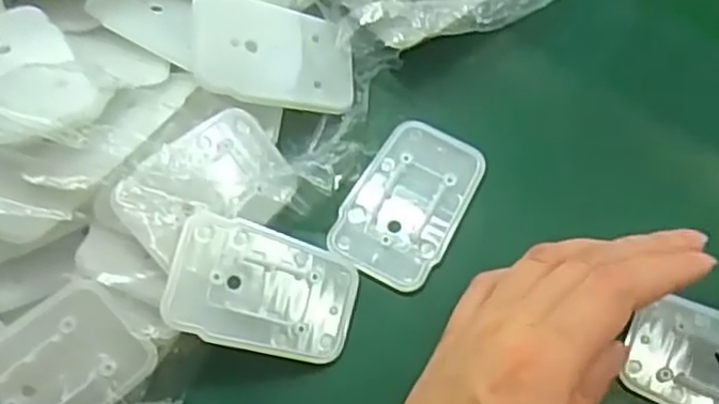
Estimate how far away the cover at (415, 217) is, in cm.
31.3
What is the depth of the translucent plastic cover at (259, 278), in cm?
28.5
